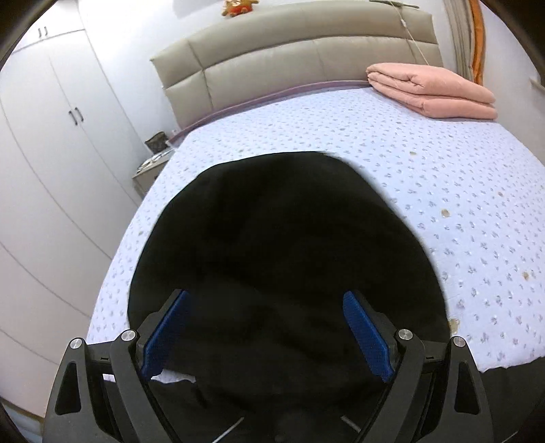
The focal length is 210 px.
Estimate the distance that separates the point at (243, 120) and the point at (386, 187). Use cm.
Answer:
78.0cm.
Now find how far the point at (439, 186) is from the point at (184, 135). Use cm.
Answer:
130.2cm.
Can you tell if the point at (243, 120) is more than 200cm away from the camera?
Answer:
No.
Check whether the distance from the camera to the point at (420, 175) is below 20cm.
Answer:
No.
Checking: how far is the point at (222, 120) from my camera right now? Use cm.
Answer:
103.7cm.
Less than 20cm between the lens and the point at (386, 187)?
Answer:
No.
